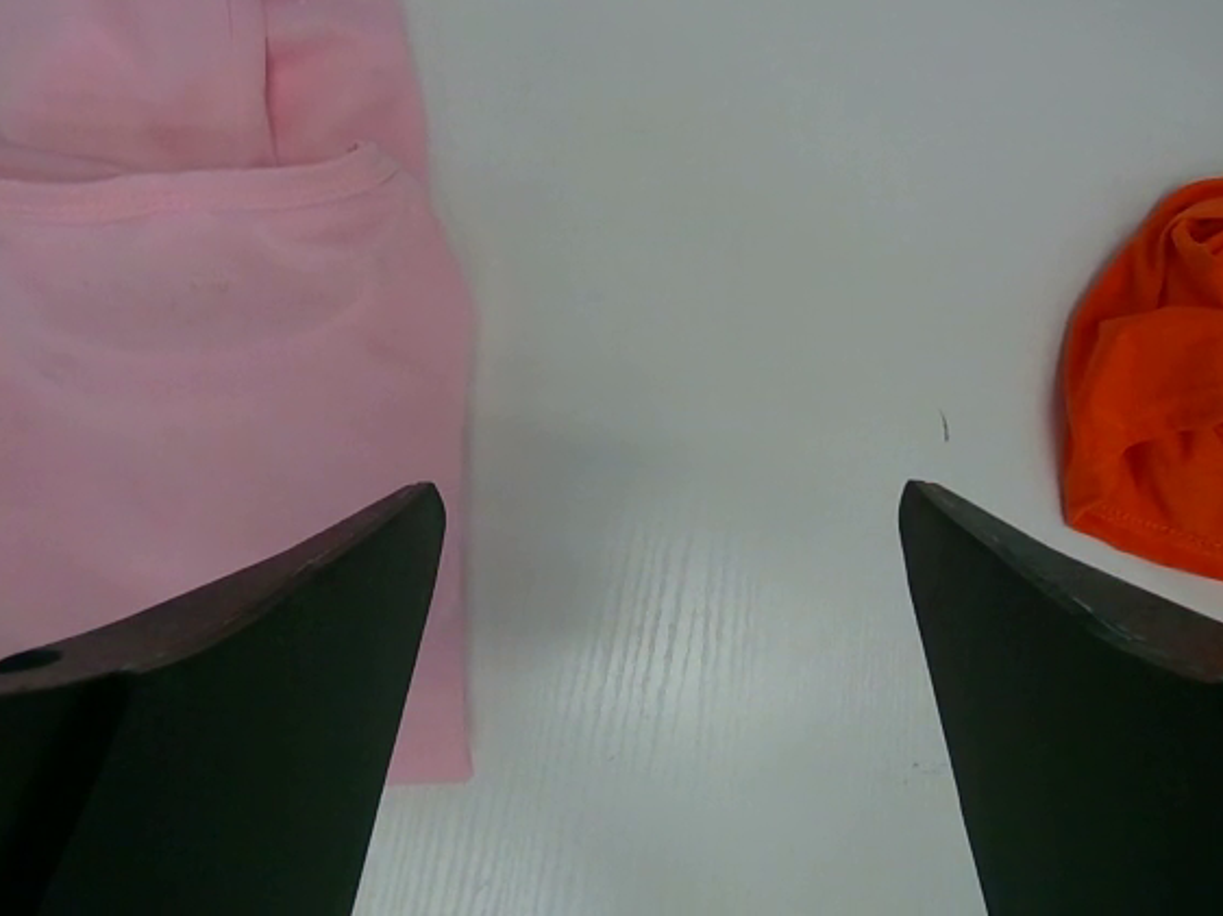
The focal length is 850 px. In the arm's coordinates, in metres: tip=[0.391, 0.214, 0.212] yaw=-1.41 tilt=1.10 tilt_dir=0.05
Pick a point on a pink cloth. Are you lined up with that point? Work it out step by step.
Pink cloth: pixel (225, 305)
Spot straight below the gripper: (574, 547)
Offset right in the image ≈ -0.133 m
Offset up in the image ≈ 0.090 m
Image right, in the arm's axes = (cos(yaw), sin(yaw)) = (cos(-1.41), sin(-1.41)) = (0.160, -0.987)
Image up, in the arm's axes = (-sin(yaw), cos(yaw)) = (0.987, 0.160)
Move = offset right × image right + offset up × image up = -0.133 × (0.160, -0.987) + 0.090 × (0.987, 0.160) = (0.068, 0.146) m
Goal = tip + move = (0.391, 0.214) + (0.068, 0.146) = (0.459, 0.360) m
Length of the move = √(0.068² + 0.146²) = 0.161 m
Lined up (within 0.02 m)? 0.161 ≥ 0.02, so no
